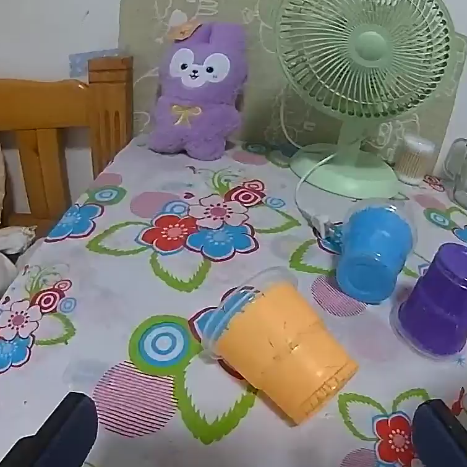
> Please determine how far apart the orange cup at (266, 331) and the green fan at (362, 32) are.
Roughly 14 inches.
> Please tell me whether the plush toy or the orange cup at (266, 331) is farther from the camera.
It would be the plush toy.
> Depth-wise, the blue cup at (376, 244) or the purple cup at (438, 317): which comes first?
The purple cup is closer.
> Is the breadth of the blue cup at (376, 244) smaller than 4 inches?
Yes.
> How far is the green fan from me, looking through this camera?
The camera is 13 inches from the green fan.
